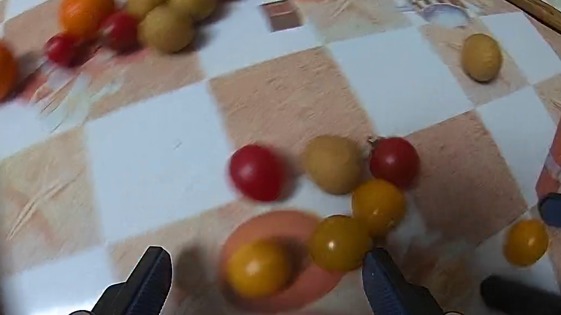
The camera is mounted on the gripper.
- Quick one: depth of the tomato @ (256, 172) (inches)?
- 5.0 inches.
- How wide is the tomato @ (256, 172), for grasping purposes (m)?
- 0.022 metres.
